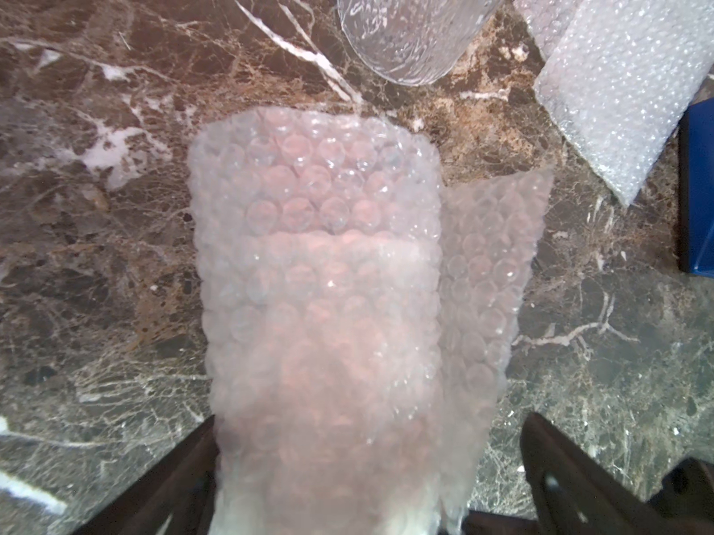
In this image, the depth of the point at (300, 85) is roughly 16.7 centimeters.
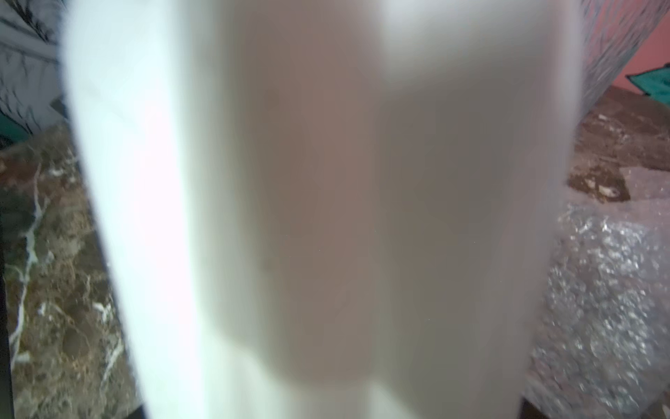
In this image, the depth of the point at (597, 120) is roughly 28.4 centimeters.
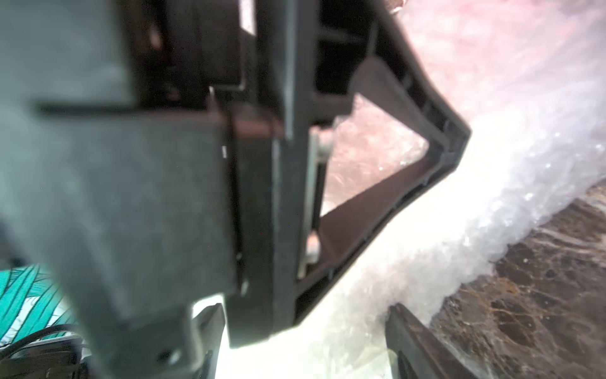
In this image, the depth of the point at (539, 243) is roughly 10.5 centimeters.
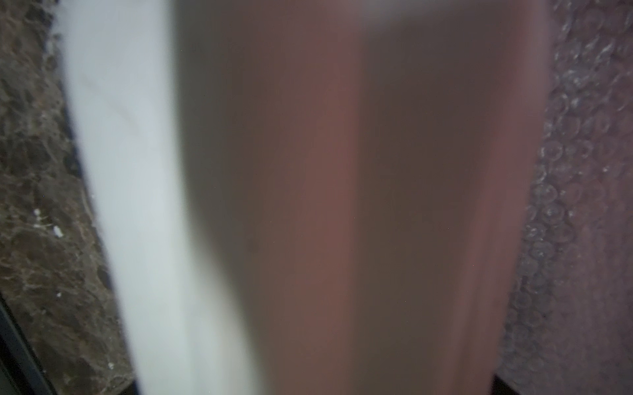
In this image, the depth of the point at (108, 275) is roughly 11.7 centimeters.
